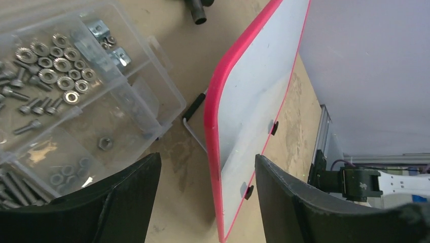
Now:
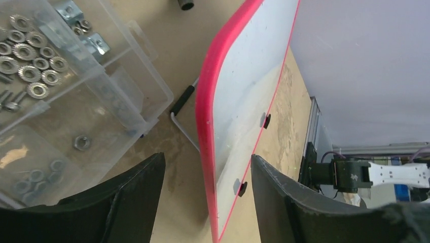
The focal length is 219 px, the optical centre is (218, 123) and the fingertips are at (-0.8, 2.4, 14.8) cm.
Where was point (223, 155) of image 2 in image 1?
[228, 157]
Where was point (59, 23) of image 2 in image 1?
[90, 40]
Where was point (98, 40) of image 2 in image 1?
[121, 53]
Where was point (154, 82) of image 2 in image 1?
[169, 90]
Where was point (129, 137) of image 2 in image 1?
[145, 139]
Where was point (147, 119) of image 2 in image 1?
[162, 124]
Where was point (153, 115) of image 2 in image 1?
[168, 120]
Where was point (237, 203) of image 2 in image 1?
[243, 205]
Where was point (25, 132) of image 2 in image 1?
[60, 133]
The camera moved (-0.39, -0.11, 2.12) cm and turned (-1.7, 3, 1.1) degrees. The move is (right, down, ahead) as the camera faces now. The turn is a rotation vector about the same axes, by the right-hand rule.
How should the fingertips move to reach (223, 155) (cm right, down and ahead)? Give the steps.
In image 1: (228, 157)
Lens distortion: small
Corrected for the turn = (228, 157) rotated by (1.7, -3, -1.1) degrees = (217, 150)
Parallax in x = 217 - 223 = -6 px, too small to triangulate
Depth by eye ≈ 14.5 cm
Right of the camera = (x - centre x) * depth / focal length = (223 - 218) * 14.5 / 219 = 0.3 cm
Down from the camera = (y - centre y) * depth / focal length = (155 - 123) * 14.5 / 219 = 2.1 cm
From the fingertips = (right, down, depth) - fingertips = (0.3, 2.1, 14.5) - (-0.8, 2.4, 14.8) = (1.1, -0.3, -0.3) cm
Would closing now pinch that exact spot? yes
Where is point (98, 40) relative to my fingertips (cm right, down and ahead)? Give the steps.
In image 1: (121, 53)
Lens distortion: small
Corrected for the turn = (121, 53) rotated by (1.7, -3, -1.1) degrees = (104, 46)
Parallax in x = 104 - 98 = 6 px, too small to triangulate
Depth by eye ≈ 20.9 cm
Right of the camera ≈ -11.6 cm
Down from the camera ≈ -8.0 cm
From the fingertips = (right, down, depth) - fingertips = (-11.6, -8.0, 20.9) - (-0.8, 2.4, 14.8) = (-10.8, -10.4, 6.1) cm
Would closing now pinch that exact spot? no
